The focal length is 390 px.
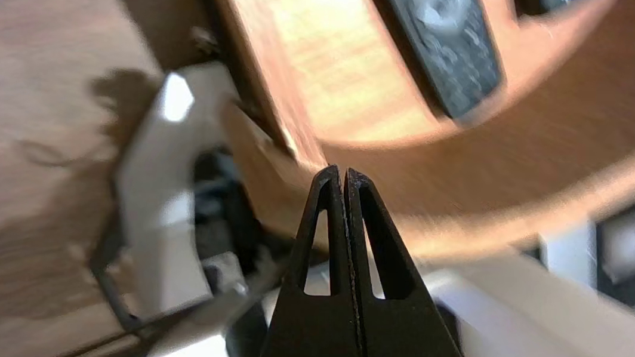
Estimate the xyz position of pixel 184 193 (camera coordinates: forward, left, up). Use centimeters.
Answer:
(51.1, 17.6, -1.9)

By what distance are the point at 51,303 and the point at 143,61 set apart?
525 mm

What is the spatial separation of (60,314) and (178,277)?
0.417 metres

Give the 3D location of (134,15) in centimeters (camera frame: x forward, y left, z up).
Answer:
(62.9, 29.6, 26.3)

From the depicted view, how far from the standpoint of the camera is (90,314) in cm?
80.0

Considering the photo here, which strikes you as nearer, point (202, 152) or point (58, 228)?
point (202, 152)

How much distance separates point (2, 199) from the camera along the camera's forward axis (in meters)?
0.665

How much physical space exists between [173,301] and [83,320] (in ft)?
1.227

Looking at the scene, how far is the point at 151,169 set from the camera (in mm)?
481

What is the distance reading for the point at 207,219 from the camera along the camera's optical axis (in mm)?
575

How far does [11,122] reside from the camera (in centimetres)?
62.7

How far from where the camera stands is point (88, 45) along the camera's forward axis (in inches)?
24.48

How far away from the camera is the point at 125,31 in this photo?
0.632 m

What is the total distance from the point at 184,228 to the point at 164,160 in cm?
10.3

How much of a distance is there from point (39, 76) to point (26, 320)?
494 mm

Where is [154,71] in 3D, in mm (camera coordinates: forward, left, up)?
(670, 282, 184)

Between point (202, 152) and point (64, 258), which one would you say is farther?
point (64, 258)

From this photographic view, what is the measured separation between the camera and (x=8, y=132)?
63.2cm

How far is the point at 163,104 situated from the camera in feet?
1.489

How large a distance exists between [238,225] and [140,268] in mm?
150
